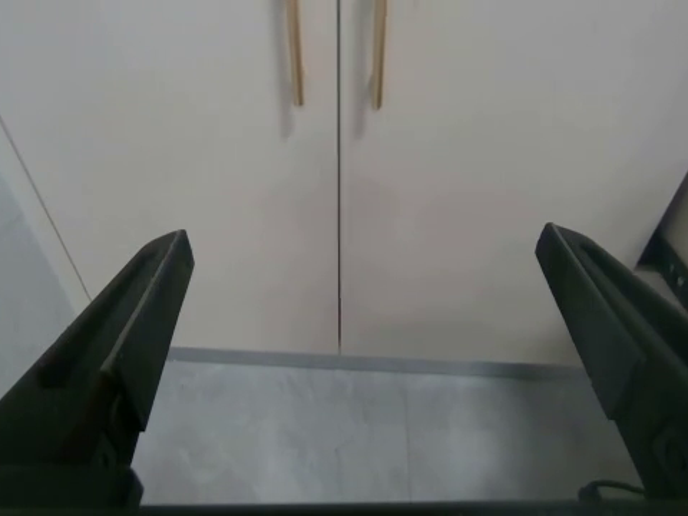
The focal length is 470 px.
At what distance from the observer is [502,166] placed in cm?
53.0

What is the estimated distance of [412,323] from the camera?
71.1 cm

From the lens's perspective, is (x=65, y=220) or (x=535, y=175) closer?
(x=535, y=175)

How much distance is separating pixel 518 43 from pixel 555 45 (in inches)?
1.38

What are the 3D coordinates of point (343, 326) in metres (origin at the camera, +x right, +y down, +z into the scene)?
(-0.002, 0.107, 0.725)

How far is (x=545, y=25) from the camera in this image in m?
0.43

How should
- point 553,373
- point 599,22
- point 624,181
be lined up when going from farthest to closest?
point 553,373 > point 624,181 > point 599,22

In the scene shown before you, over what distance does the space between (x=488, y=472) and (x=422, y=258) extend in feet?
1.24

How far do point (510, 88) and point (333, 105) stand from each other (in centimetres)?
18.1

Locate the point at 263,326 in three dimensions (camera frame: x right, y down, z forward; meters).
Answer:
(-0.129, 0.108, 0.733)

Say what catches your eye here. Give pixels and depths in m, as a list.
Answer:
- cabinet doors (478, 187): 0.549 m

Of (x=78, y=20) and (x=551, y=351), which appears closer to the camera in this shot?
(x=78, y=20)

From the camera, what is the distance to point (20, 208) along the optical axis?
23.66 inches

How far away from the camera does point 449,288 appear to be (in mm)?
659

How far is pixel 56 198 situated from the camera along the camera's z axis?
590 mm

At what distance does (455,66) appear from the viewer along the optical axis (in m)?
0.46

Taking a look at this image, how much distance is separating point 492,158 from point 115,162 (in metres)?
0.44

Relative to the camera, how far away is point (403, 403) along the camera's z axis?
816mm
